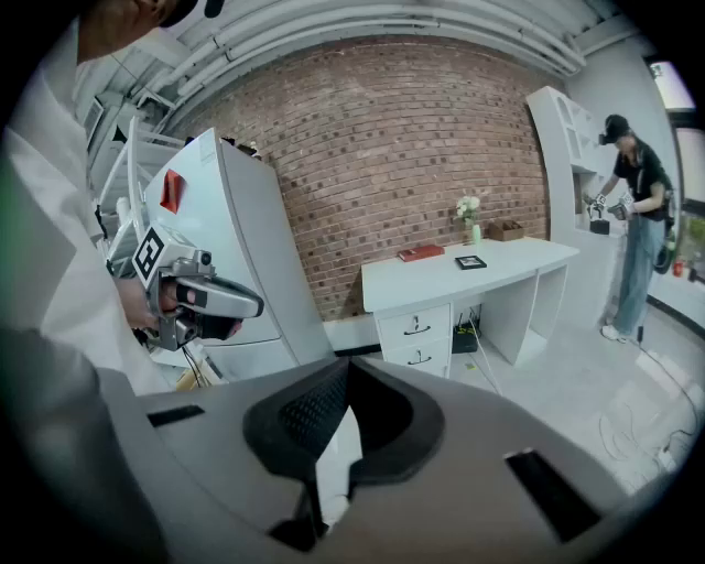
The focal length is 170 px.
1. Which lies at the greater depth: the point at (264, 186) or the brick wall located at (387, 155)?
The brick wall located at (387, 155)
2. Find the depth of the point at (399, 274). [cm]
Roughly 81.2 cm
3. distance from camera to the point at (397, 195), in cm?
Roughly 97.4 cm
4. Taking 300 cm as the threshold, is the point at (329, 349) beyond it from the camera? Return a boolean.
False
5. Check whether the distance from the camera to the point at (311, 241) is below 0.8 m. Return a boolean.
False
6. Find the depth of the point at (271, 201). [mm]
Roughly 799 mm
